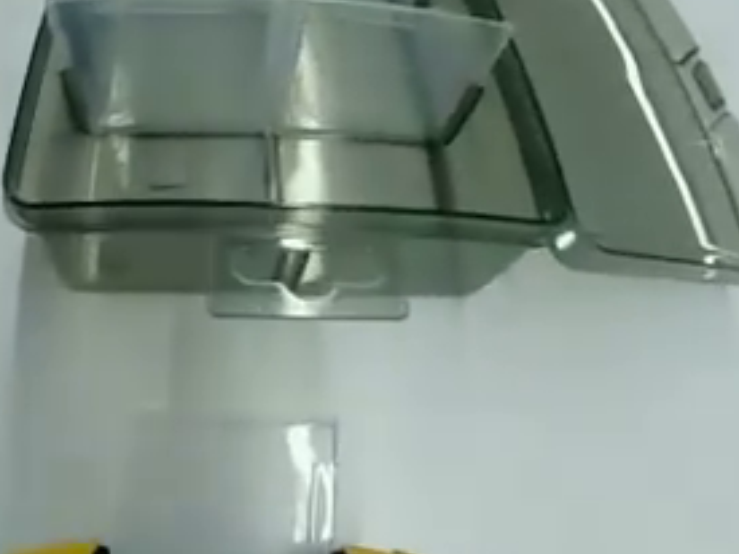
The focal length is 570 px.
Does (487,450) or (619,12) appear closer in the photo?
(487,450)

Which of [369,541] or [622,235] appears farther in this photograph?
[622,235]

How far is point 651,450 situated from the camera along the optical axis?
0.514ft

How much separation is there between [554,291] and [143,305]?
118 millimetres

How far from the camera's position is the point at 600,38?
18.7cm

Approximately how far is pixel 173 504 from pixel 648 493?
13.7cm

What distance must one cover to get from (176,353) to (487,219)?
7.9 centimetres

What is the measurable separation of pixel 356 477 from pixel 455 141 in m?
0.096

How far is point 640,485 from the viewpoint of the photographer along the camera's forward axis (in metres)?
0.151

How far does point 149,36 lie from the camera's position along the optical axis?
11.7 cm

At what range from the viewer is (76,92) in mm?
128

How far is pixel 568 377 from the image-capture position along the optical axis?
0.158 metres

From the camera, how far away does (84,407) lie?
4.71 inches

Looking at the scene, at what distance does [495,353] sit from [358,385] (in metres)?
0.041

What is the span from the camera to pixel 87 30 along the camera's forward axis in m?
0.110

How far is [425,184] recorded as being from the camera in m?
0.167

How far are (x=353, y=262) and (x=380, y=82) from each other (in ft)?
0.211

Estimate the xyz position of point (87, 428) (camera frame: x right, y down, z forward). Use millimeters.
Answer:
(-65, 36, 118)

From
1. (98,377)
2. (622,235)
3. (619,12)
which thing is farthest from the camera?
(619,12)

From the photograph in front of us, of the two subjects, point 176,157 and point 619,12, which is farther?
point 619,12

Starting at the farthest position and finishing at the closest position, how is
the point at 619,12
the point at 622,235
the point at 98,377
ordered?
the point at 619,12 → the point at 622,235 → the point at 98,377

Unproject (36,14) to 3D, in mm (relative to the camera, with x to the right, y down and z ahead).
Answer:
(-112, -97, 162)

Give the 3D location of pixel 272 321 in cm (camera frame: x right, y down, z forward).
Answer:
(-2.4, 1.1, 14.2)
